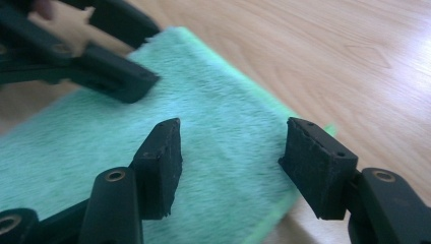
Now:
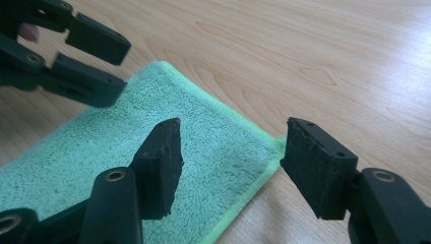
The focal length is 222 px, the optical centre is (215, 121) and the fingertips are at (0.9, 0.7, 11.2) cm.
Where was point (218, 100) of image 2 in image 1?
[248, 77]
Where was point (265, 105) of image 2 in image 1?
[304, 88]
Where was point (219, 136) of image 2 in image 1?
[249, 126]
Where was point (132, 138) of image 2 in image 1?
[142, 120]
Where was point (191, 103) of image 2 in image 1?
[215, 80]
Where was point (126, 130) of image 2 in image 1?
[136, 110]
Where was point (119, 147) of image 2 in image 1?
[127, 131]
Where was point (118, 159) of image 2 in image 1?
[126, 145]
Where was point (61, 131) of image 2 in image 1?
[59, 107]
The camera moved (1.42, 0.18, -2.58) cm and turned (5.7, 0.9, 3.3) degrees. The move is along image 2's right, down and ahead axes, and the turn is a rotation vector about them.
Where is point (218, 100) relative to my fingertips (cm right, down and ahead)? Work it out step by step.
Same point in image 1: (248, 77)
Lens distortion: small
Without the rotation = (248, 77) rotated by (-5.7, -0.9, -3.3) degrees = (242, 98)
Shift in x = 242 - 218 = 24 px
Pixels from centre = 242 - 215 = 27 px
Depth = (focal length * move right - pixels from centre * move ahead) / shift = (222 * 1.42 - 27 * (-2.58)) / 24 = (315.24 - (-69.66)) / 24 = 384.9 / 24 = 16.0 cm
Right of the camera = (x - centre x) * depth / focal length = (218 - 215) * 16.0 / 222 = 0.2 cm
Down from the camera = (y - centre y) * depth / focal length = (100 - 121) * 16.0 / 222 = -1.5 cm
From the fingertips = (right, down, depth) - fingertips = (0.2, -1.5, 16.0) - (0.9, 0.7, 11.2) = (-0.7, -2.2, 4.8) cm
If I closed now, would that point be between the fingertips? no
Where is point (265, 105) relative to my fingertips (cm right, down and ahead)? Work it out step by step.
Same point in image 1: (304, 88)
Lens distortion: small
Without the rotation = (304, 88) rotated by (-5.7, -0.9, -3.3) degrees = (298, 106)
Shift in x = 298 - 265 = 33 px
Pixels from centre = 298 - 215 = 83 px
Depth = (focal length * move right - pixels from centre * move ahead) / shift = (222 * 1.42 - 83 * (-2.58)) / 33 = (315.24 - (-214.14)) / 33 = 529.38 / 33 = 16.0 cm
Right of the camera = (x - centre x) * depth / focal length = (265 - 215) * 16.0 / 222 = 3.6 cm
Down from the camera = (y - centre y) * depth / focal length = (105 - 121) * 16.0 / 222 = -1.2 cm
From the fingertips = (right, down, depth) - fingertips = (3.6, -1.2, 16.0) - (0.9, 0.7, 11.2) = (2.7, -1.9, 4.8) cm
If I closed now, would that point be between the fingertips? no
